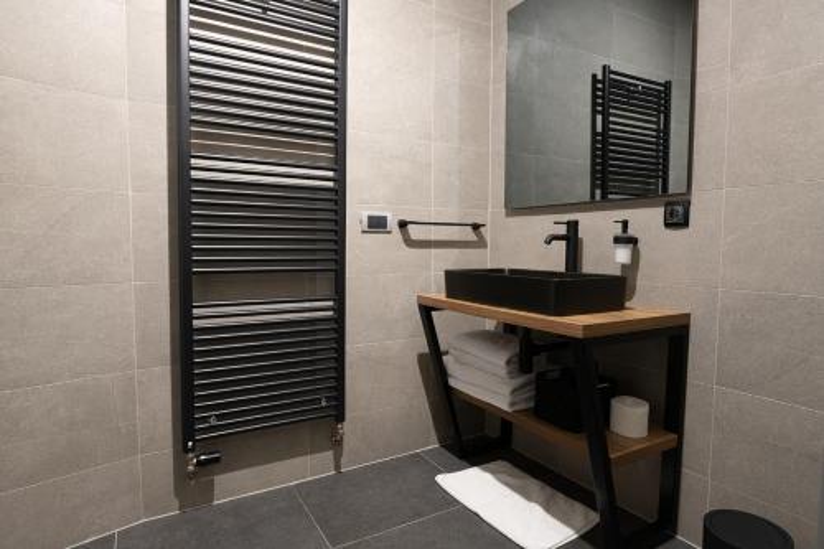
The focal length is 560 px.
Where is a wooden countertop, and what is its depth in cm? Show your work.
Position in the image: (566, 323)
Edge pixels: (417, 300), (688, 323)
Apparent size = √((688 − 417)² + (323 − 300)²) = 272 px
Actual size ≈ 77.9 cm
Distance from the camera = focal length × actual size / apparent size = 560 × 77.9 / 272 = 160.4 cm
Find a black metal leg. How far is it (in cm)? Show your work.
Position in the image: (597, 445)
Edge pixels: (580, 342), (613, 548)
Apparent size = √((613 − 580)² + (548 − 342)²) = 209 px
Actual size ≈ 59.5 cm
Distance from the camera = focal length × actual size / apparent size = 560 × 59.5 / 209 = 159.4 cm
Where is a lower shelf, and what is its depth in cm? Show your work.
Position in the image: (579, 439)
Edge pixels: (452, 393), (676, 445)
Apparent size = √((676 − 452)² + (445 − 393)²) = 230 px
Actual size ≈ 70.5 cm
Distance from the camera = focal length × actual size / apparent size = 560 × 70.5 / 230 = 171.7 cm
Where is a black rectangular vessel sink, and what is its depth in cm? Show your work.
Position in the image: (538, 290)
Edge pixels: (447, 284), (625, 295)
Apparent size = √((625 − 447)² + (295 − 284)²) = 178 px
Actual size ≈ 55.7 cm
Distance from the camera = focal length × actual size / apparent size = 560 × 55.7 / 178 = 175.2 cm
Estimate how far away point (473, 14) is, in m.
2.398
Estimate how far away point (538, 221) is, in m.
2.265
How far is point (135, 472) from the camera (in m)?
1.815
